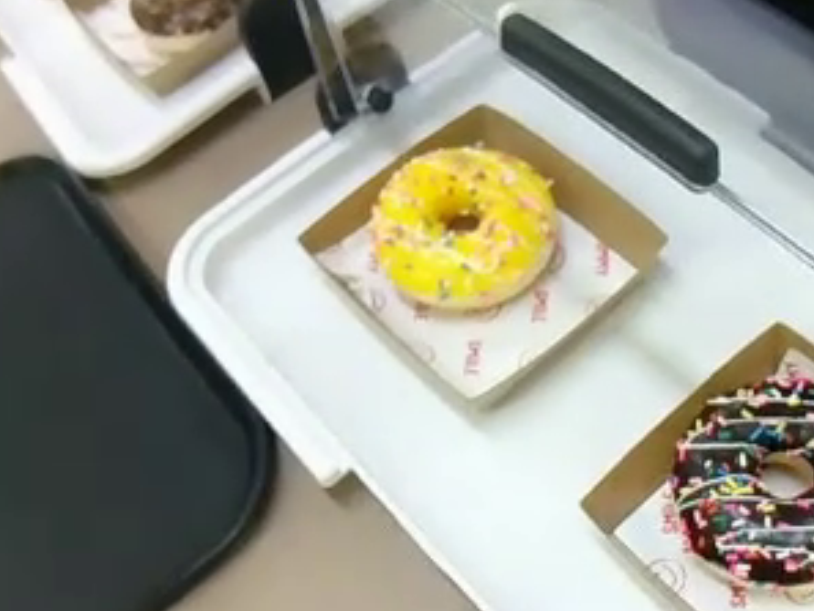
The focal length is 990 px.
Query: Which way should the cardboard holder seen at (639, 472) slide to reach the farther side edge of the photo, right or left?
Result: left
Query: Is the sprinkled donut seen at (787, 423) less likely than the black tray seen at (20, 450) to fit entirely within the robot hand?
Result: no
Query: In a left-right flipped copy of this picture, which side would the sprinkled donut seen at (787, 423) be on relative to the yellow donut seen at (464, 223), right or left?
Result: left
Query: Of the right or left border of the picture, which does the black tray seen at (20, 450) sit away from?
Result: right
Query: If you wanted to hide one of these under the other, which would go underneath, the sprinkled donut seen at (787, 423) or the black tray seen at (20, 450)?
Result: the sprinkled donut
